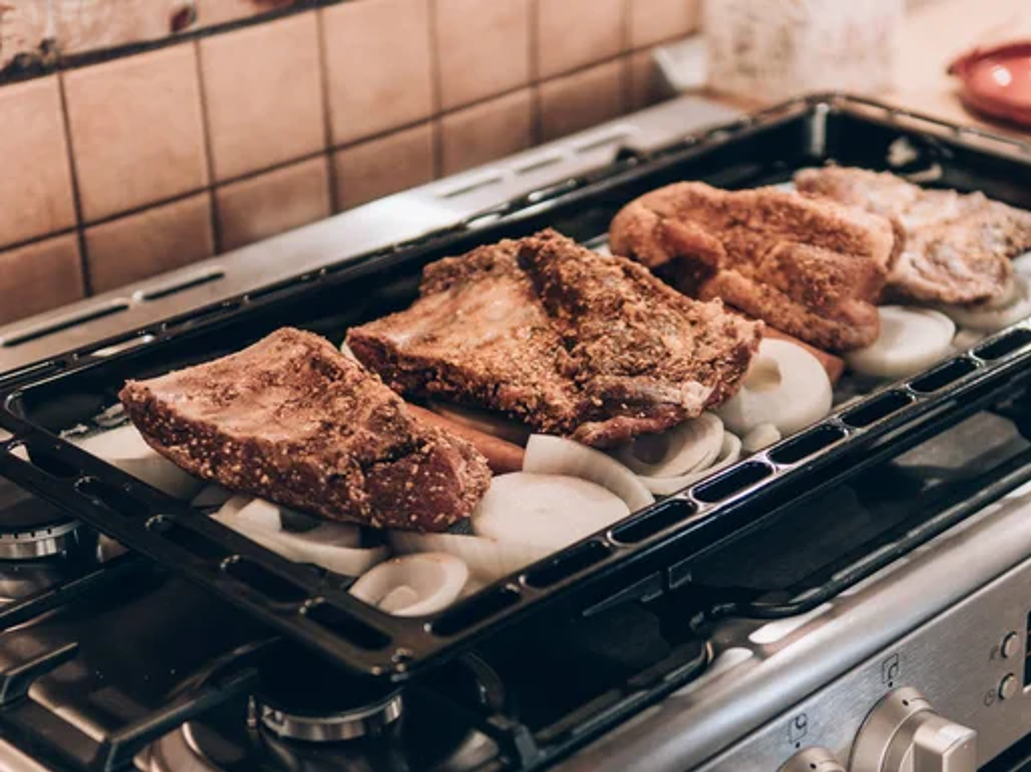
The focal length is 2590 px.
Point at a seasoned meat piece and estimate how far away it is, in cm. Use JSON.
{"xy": [561, 340], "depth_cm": 134.1}
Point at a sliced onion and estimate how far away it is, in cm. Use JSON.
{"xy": [306, 543], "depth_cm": 120.7}
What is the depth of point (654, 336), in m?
1.316
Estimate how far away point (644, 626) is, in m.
1.258
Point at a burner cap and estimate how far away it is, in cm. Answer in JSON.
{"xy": [322, 700], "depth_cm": 118.5}
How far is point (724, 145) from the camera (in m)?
1.606
